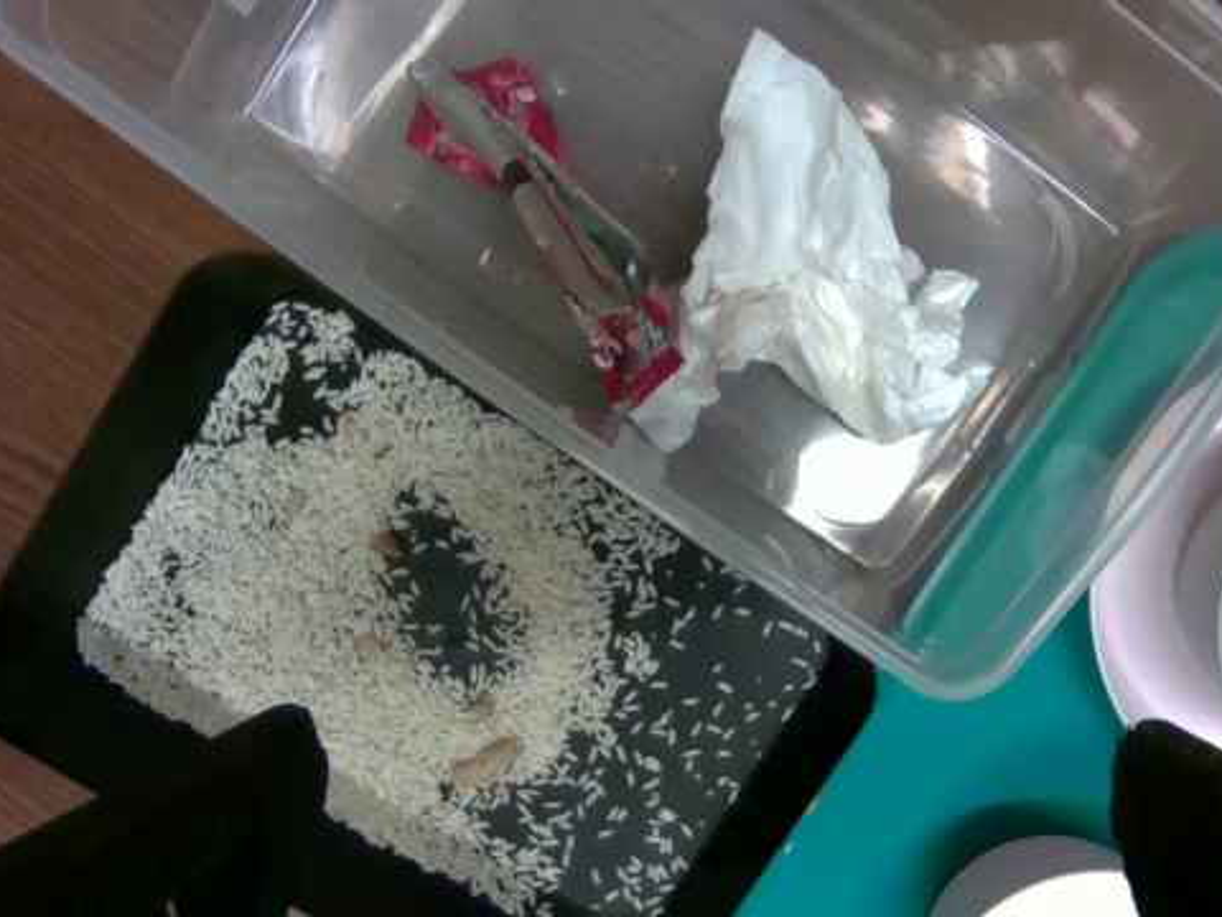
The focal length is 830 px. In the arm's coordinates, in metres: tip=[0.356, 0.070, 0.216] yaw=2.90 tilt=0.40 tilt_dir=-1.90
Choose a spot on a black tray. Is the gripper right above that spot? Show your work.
Black tray: pixel (44, 701)
Spot straight below the gripper: (701, 563)
Gap right in the picture ≈ -0.250 m
Gap up in the picture ≈ -0.074 m
Picture right, in the arm's axes = (cos(yaw), sin(yaw)) = (cos(2.90), sin(2.90)) = (-0.971, 0.239)
Picture up, in the arm's axes = (-sin(yaw), cos(yaw)) = (-0.239, -0.971)
Move = gap right × picture right + gap up × picture up = -0.250 × (-0.971, 0.239) + (-0.074) × (-0.239, -0.971) = (0.260, 0.012) m
New position = tip + move = (0.356, 0.070) + (0.260, 0.012) = (0.616, 0.082) m
Length of the move = √(0.260² + 0.012²) = 0.260 m
Lined up (within 0.02 m)? 0.260 ≥ 0.02, so no
